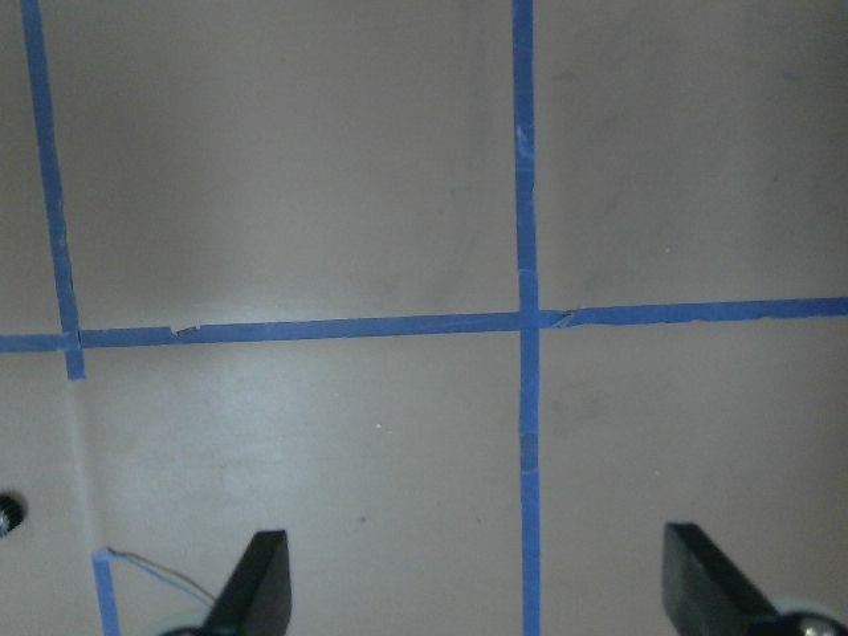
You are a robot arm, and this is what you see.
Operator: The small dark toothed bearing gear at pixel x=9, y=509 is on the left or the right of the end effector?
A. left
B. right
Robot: A. left
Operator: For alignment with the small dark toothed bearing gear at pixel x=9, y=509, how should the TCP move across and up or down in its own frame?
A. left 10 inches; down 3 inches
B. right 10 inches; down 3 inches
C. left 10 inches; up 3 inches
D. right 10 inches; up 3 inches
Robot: A. left 10 inches; down 3 inches
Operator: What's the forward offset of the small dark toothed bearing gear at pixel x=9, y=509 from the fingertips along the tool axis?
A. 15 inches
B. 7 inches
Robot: B. 7 inches
